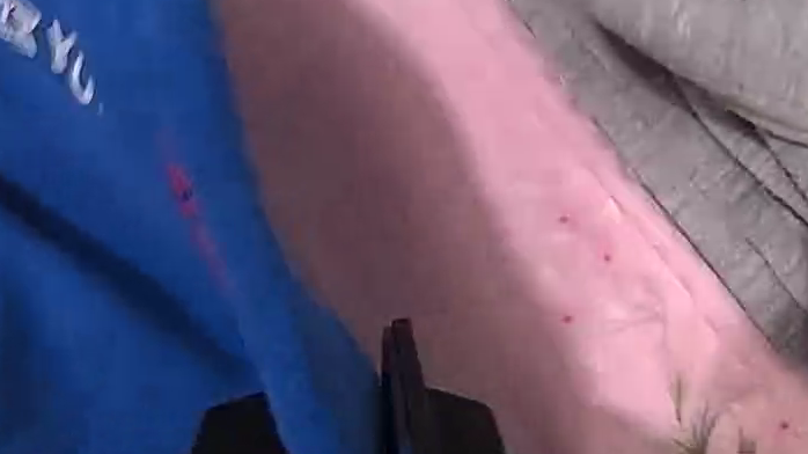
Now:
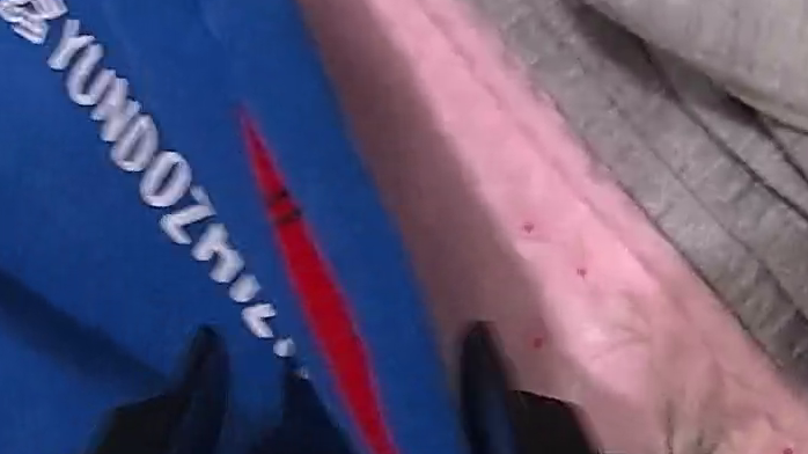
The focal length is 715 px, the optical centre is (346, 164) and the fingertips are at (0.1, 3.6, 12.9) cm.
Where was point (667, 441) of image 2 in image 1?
[676, 409]
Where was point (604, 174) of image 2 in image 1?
[630, 175]
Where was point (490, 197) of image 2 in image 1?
[530, 194]
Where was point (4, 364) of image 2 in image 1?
[106, 324]
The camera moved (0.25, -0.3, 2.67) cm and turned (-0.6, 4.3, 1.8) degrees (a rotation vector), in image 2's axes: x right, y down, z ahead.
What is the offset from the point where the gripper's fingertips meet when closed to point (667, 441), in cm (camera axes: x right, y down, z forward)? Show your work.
Same point in image 1: (676, 409)
Lens distortion: too large to triangulate
Depth ≈ 12.7 cm
Right of the camera ≈ 6.5 cm
Down from the camera ≈ 5.6 cm
Offset = (right, down, depth) − fingertips = (6.5, 5.6, 12.7) − (0.1, 3.6, 12.9) = (6.4, 2.0, -0.2) cm
If I closed now, would that point be between the fingertips? no
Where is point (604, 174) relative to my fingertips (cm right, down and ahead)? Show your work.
Same point in image 1: (630, 175)
Lens distortion: too large to triangulate
Depth ≈ 14.2 cm
Right of the camera ≈ 5.4 cm
Down from the camera ≈ 0.2 cm
Offset = (right, down, depth) − fingertips = (5.4, 0.2, 14.2) − (0.1, 3.6, 12.9) = (5.3, -3.4, 1.3) cm
If I closed now, would that point be between the fingertips? no
